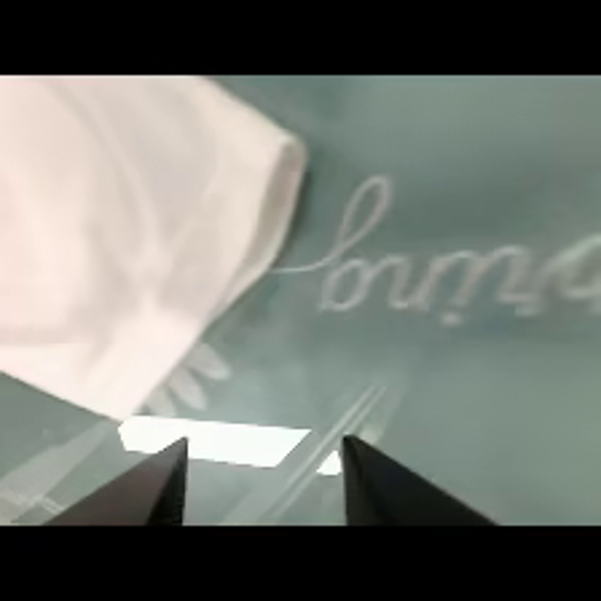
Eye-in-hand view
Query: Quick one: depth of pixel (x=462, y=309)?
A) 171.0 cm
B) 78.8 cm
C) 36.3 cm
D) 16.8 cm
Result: D)
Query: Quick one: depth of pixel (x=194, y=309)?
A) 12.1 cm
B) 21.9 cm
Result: B)
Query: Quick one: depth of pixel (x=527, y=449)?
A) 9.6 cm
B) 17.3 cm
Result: B)
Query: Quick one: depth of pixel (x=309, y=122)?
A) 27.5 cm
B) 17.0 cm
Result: B)
